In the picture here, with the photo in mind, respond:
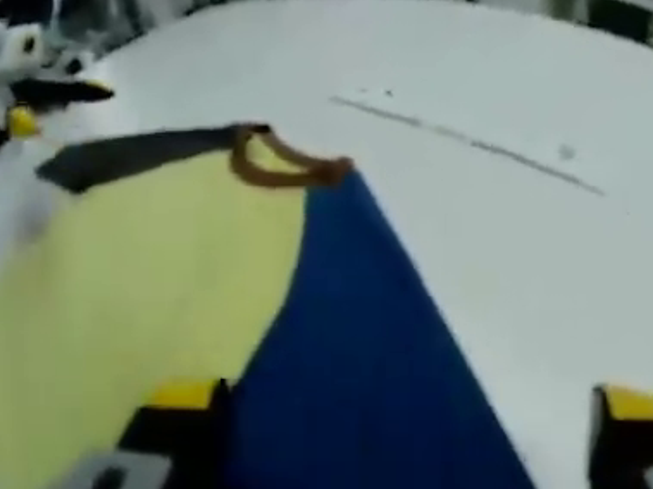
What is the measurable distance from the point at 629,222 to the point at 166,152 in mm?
445

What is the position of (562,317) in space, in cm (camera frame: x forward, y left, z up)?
(16.3, -12.5, -4.3)

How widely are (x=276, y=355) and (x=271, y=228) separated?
0.098 meters

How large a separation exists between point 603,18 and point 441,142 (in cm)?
295.9

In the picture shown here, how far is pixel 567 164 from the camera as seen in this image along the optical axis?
0.799 ft

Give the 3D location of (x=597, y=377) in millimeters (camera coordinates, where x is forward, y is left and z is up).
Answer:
(135, -130, -72)

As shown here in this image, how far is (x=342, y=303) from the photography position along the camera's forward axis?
0.193 m

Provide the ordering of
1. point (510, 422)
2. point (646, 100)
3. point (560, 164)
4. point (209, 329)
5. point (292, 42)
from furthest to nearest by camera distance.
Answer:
1. point (292, 42)
2. point (646, 100)
3. point (560, 164)
4. point (209, 329)
5. point (510, 422)

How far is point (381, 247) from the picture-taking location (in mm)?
217

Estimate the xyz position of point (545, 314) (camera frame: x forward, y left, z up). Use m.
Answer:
(0.168, -0.116, -0.041)

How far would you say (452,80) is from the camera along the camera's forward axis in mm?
381

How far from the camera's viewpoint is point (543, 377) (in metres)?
0.146

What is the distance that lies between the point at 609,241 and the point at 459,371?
0.460 feet

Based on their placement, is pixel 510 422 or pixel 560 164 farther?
pixel 560 164

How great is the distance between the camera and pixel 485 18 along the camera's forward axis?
59.2 centimetres

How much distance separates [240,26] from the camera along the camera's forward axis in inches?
33.56

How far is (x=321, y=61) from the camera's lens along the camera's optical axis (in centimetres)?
49.5

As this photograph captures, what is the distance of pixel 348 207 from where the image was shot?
247 millimetres

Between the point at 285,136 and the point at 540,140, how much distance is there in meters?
0.243

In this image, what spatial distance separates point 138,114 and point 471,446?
60.3cm

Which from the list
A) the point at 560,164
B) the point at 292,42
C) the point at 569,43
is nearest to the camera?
the point at 560,164

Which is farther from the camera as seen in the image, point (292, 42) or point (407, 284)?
point (292, 42)

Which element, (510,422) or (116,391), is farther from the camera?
(116,391)
